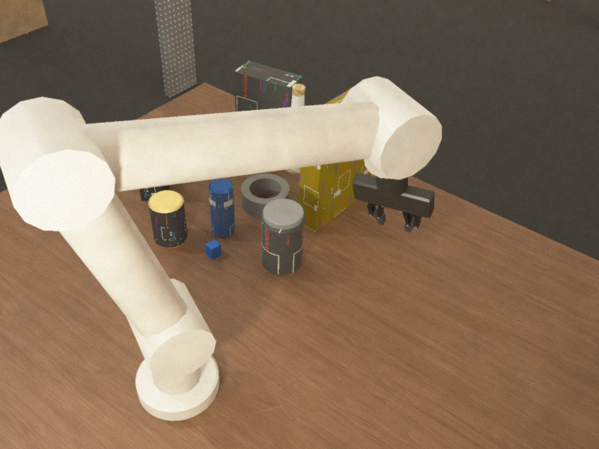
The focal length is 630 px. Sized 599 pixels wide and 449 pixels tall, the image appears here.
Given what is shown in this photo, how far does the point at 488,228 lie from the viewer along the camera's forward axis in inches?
57.80

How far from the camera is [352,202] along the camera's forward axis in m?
1.51

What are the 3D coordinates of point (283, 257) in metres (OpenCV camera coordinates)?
(-0.033, 0.069, 1.288)

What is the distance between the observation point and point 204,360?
3.299ft

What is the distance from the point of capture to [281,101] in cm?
153.3

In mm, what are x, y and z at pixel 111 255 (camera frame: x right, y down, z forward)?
(-240, 40, 800)

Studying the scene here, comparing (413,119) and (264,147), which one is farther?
(413,119)

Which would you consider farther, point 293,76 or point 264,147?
point 293,76

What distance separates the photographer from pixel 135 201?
1.49m

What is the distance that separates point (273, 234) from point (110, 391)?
0.42 metres

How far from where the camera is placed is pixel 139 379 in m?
1.08

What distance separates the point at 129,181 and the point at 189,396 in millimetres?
470

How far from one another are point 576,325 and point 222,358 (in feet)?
2.32

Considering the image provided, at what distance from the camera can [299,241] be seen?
4.203 feet

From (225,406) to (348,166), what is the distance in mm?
599

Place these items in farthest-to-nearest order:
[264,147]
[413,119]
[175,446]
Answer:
[175,446] → [413,119] → [264,147]

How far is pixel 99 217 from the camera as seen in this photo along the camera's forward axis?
75.6cm

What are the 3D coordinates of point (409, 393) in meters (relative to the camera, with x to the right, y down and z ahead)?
(0.197, 0.305, 1.124)

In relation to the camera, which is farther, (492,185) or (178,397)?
(492,185)

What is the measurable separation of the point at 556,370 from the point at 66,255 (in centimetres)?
102.2

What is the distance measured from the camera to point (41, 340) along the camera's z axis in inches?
46.41

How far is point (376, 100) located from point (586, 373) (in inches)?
26.90

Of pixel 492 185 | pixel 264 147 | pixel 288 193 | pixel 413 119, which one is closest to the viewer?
pixel 264 147
